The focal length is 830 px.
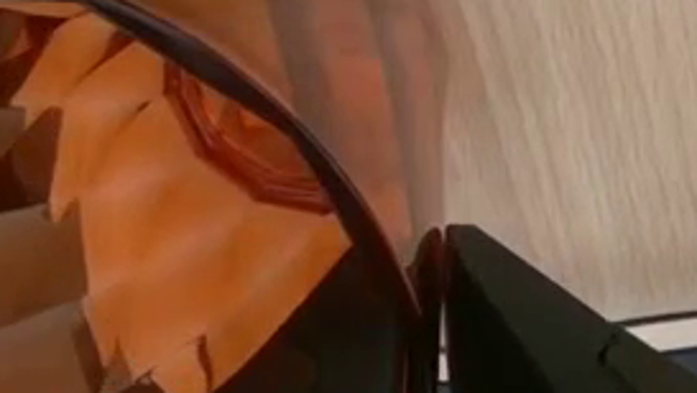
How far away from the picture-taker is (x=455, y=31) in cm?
19.0

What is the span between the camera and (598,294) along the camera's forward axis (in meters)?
0.202

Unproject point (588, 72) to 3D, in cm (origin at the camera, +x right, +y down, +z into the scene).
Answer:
(5.5, -2.9, 18.7)

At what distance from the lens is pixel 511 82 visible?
7.52 inches

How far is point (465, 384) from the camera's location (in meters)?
0.097

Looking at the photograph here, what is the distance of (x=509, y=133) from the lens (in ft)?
0.638

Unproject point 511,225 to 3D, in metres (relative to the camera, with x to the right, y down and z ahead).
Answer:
(0.040, 0.007, 0.201)

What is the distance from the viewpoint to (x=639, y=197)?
19.3 cm

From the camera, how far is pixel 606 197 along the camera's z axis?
19.5 cm

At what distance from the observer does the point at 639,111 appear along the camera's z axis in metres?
0.188

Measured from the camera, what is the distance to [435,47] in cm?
19.1
